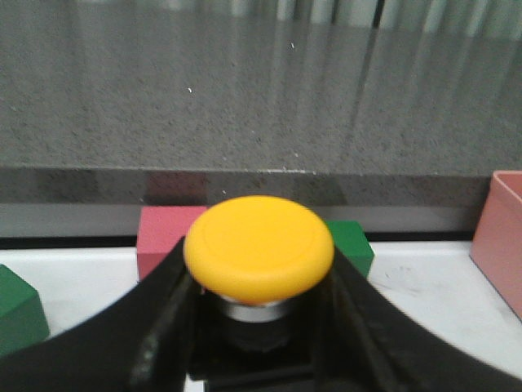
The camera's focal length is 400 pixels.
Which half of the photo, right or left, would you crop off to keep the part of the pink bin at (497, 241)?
left
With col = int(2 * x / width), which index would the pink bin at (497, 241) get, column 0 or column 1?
column 1
